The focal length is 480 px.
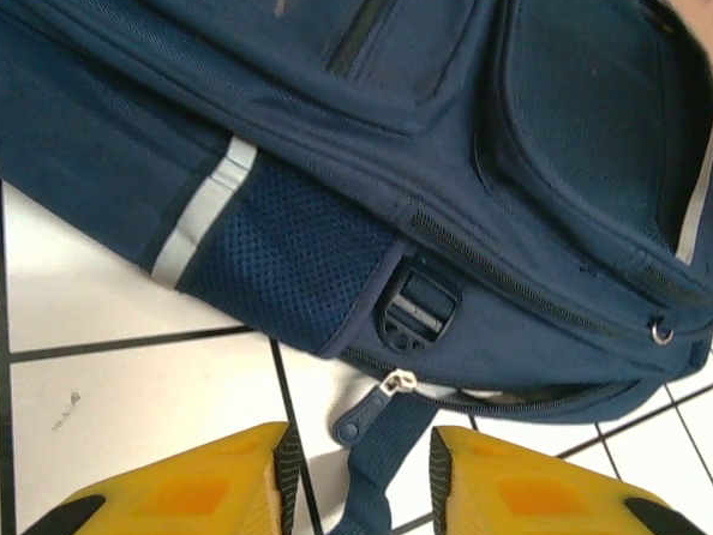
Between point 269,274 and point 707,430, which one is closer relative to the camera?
point 269,274

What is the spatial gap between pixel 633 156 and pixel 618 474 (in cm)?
19.5

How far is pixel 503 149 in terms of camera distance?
0.180 meters

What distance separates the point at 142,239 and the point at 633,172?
0.692ft

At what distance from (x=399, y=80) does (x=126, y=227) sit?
0.378 feet

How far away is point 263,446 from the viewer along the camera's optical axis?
0.259ft

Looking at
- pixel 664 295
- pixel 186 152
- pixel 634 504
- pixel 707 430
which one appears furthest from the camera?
pixel 707 430

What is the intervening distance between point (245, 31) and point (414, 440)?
7.25 inches

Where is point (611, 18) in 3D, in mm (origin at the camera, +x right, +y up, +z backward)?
(137, 134, -255)

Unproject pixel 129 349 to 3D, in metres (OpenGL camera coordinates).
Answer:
(-0.089, -0.032, -0.184)

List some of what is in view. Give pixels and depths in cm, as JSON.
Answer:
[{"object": "strap", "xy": [377, 458], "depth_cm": 20.8}]

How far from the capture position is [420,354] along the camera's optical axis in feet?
0.693

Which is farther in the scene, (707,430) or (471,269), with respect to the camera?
(707,430)

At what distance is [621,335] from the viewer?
8.48 inches

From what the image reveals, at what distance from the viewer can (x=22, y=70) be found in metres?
0.166

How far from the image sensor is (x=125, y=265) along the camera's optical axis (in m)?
0.197

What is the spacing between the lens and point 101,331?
0.596 ft

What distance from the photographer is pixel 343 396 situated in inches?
8.65
